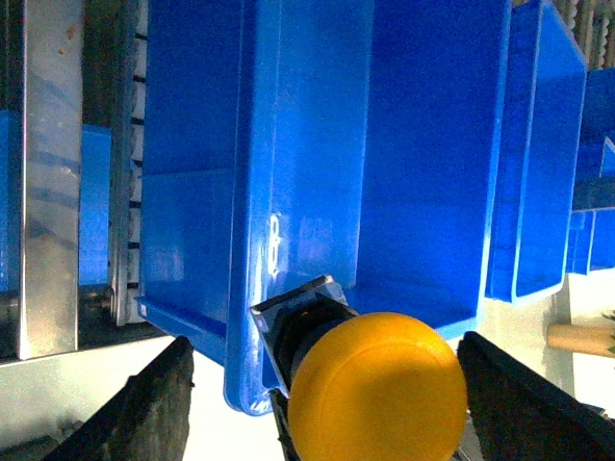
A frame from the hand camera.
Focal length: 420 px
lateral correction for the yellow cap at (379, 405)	right
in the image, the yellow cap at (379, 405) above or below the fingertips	below
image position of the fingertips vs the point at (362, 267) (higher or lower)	lower
